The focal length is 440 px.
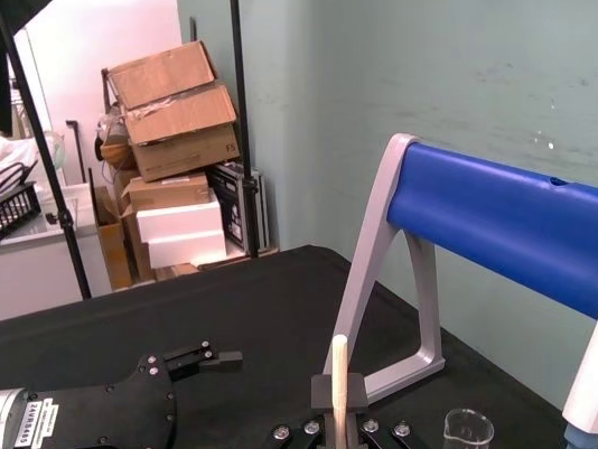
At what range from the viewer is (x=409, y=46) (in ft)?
2.937

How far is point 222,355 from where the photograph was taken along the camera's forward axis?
35.1cm

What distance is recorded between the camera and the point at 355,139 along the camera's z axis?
1138mm

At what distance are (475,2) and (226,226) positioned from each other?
4.198ft

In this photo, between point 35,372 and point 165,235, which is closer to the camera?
point 35,372

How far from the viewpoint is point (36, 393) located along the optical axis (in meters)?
0.307

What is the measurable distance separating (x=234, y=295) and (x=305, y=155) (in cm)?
81.4

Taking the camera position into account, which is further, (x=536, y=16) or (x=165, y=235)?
(x=165, y=235)

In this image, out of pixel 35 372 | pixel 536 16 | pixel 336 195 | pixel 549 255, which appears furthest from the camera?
pixel 336 195

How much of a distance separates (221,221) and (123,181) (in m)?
0.603

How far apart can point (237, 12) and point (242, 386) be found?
2.656 ft

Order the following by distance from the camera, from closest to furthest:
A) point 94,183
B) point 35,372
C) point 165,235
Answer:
point 35,372 → point 165,235 → point 94,183

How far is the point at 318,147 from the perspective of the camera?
1.315 meters

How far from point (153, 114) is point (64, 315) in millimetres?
1127

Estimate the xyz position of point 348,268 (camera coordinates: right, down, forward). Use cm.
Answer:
(8.3, 7.3, 73.2)

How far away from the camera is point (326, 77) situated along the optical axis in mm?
1196

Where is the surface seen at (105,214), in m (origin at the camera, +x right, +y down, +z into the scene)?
(-0.984, -0.051, 2.269)

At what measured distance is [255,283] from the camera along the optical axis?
2.271ft

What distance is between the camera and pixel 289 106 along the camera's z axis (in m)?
1.423

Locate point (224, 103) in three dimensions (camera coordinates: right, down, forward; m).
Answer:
(-0.280, -0.455, 1.671)

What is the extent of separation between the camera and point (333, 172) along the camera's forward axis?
4.178ft

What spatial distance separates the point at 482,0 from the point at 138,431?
78.4 centimetres
